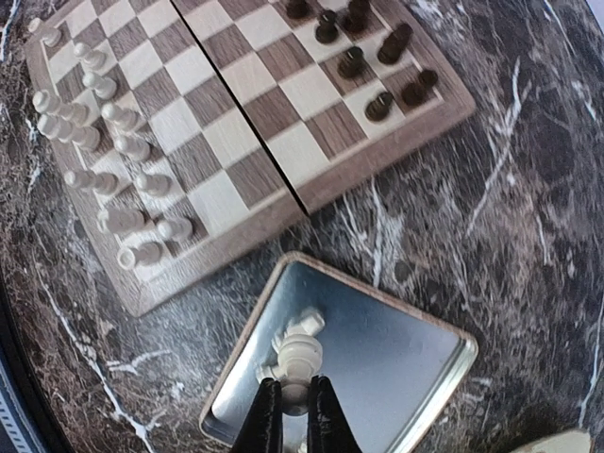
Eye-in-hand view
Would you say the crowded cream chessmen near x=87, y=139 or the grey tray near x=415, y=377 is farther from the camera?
the grey tray

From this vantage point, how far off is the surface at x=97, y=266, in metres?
0.231 metres

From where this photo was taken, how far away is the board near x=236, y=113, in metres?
0.197 metres

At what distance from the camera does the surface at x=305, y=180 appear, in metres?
0.197 metres

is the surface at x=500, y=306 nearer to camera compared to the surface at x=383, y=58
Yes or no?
no

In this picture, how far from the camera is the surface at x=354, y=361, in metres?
0.225 metres

